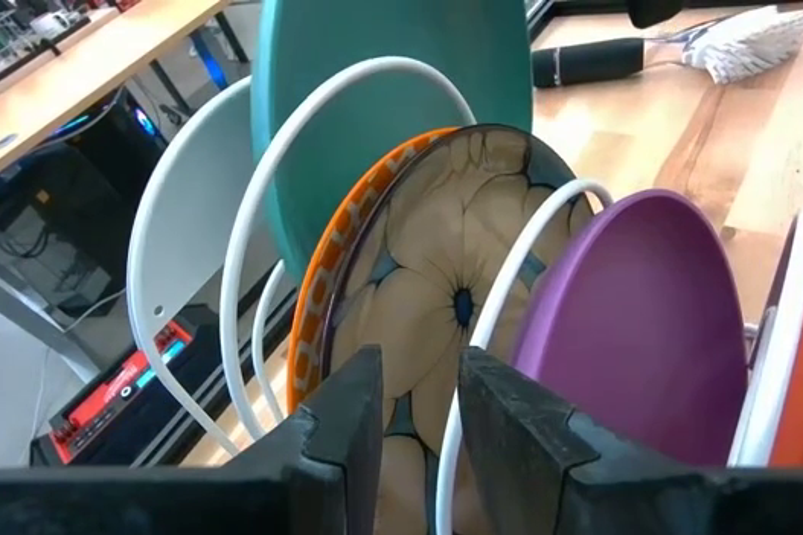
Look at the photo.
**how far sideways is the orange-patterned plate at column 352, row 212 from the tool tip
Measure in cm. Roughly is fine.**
2 to the left

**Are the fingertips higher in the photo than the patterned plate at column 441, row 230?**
no

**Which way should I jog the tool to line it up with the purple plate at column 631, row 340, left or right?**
right

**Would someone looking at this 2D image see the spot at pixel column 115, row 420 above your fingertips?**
no

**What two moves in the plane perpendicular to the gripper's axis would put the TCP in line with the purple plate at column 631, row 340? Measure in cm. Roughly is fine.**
10 to the right and 4 down

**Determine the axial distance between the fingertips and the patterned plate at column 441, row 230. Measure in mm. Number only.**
114

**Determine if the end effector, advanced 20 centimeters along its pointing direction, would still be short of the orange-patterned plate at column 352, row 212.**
no

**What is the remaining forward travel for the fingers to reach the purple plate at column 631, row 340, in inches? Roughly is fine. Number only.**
4

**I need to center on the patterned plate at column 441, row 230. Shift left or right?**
right

